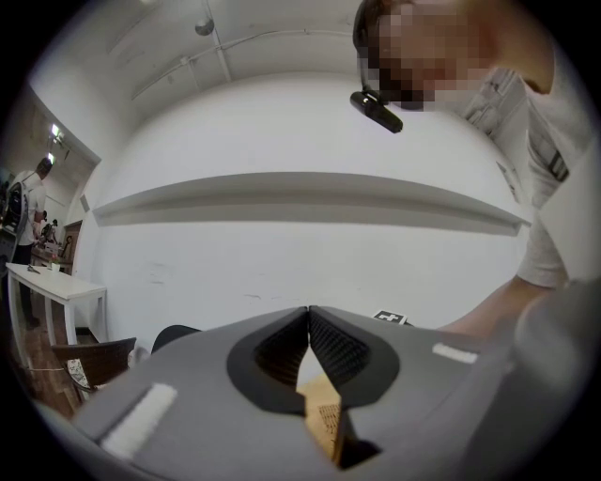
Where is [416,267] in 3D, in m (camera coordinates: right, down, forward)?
(0.555, 0.139, 0.573)

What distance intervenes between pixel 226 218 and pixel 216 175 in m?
0.21

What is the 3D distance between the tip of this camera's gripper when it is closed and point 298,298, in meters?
0.48

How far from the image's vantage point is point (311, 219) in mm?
646

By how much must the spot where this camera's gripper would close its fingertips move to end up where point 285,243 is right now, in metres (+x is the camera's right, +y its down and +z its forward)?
(-0.080, -0.031, 0.508)

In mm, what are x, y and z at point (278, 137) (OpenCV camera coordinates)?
(-116, -493, 598)

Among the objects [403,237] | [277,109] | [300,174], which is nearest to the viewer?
[300,174]

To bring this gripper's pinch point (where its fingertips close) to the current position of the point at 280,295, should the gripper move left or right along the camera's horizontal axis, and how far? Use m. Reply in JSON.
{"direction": "left", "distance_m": 0.099}

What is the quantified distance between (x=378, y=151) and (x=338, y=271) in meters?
0.60

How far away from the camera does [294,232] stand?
0.63 metres

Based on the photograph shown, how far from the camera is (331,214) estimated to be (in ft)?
2.13

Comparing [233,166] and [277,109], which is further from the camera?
[277,109]

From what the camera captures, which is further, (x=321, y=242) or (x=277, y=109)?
(x=277, y=109)

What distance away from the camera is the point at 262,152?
0.57m

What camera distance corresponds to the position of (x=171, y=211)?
68.5cm

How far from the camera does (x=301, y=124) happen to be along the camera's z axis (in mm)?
629

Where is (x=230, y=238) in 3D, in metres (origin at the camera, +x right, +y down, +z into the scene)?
(-0.341, -0.003, 0.630)

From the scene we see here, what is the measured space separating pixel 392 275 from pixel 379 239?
0.589 feet

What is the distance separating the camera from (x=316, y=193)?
674 millimetres

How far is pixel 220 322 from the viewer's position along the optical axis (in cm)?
52.2

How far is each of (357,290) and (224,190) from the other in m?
0.78

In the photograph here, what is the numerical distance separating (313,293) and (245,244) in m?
0.37

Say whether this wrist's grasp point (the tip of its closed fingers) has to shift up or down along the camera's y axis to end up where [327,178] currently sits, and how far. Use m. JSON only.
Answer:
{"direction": "up", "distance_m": 0.305}

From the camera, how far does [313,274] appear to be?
579mm

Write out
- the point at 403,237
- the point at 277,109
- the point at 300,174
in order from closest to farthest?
the point at 300,174, the point at 403,237, the point at 277,109

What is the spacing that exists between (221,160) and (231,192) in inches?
6.51
